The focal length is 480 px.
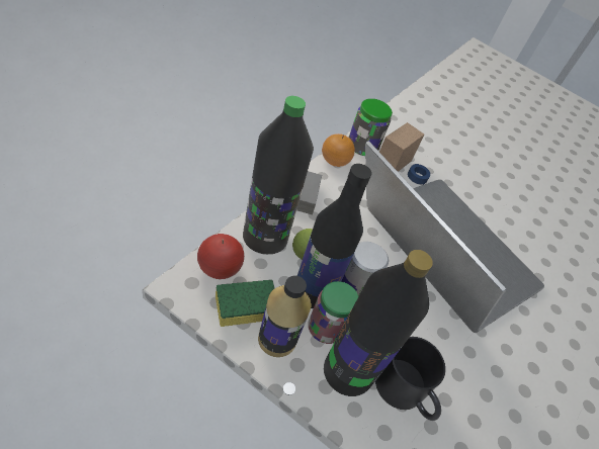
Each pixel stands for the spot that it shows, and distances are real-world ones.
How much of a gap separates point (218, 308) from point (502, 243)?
643mm

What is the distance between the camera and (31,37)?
2316mm

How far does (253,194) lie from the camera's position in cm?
81.4

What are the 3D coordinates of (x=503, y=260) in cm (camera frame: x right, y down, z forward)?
(44.4, 7.8, 99.9)

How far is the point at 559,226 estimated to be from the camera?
44.62 inches

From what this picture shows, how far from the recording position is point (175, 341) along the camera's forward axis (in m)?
1.474

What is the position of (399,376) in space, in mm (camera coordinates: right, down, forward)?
(150, 228, 695)

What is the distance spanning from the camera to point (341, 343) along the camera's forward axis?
0.684 meters

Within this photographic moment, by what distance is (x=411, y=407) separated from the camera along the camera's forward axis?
74.2 centimetres

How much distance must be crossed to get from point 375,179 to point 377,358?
37.2 centimetres

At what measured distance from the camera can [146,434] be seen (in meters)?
1.287

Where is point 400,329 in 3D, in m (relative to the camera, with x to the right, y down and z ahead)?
(0.127, 0.131, 0.583)

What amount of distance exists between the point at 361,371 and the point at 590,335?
563 millimetres

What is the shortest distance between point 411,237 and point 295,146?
0.310m

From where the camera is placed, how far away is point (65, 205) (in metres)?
1.730

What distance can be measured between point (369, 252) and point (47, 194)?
1.386m

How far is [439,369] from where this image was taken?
73.2cm

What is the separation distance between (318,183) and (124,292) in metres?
0.856

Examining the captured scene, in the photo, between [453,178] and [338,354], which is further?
[453,178]

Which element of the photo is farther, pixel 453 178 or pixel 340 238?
pixel 453 178
